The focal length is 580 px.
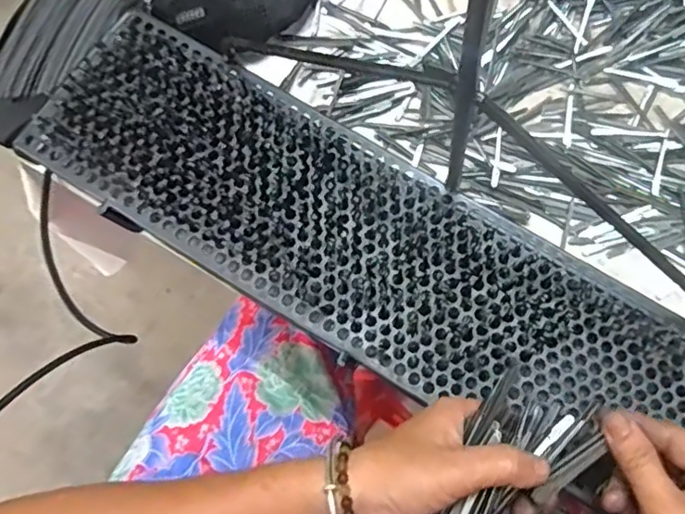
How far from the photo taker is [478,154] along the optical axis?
0.497 m

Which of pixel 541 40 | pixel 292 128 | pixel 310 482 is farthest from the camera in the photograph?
pixel 541 40

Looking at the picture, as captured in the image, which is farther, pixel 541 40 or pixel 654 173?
pixel 541 40

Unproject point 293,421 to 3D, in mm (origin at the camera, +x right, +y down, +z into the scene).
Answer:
(-35, 142, 542)

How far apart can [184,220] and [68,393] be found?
0.834 metres

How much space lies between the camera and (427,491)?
1.058 feet

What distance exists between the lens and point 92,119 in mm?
480

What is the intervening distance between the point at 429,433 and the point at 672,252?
27.5 cm

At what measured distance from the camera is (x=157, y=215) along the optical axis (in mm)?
462

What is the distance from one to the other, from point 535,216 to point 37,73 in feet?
1.561

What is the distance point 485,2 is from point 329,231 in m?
0.252

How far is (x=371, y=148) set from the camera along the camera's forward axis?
44.8cm

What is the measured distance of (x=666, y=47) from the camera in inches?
18.97

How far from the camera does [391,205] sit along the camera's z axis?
0.436 metres

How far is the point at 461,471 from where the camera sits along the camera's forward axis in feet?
1.051

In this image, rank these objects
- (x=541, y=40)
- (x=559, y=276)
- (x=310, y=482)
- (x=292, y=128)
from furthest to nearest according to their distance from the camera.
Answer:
(x=541, y=40) > (x=292, y=128) > (x=559, y=276) > (x=310, y=482)

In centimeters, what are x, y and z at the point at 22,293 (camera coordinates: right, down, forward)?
(-56.6, 5.6, 121.4)

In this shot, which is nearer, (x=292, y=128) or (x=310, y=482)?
(x=310, y=482)

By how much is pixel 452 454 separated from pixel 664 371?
177mm

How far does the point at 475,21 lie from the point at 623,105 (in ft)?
1.116

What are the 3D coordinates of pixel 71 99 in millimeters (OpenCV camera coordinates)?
(-200, -124, 484)

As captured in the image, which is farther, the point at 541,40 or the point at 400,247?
the point at 541,40

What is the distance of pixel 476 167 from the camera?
49.5 cm
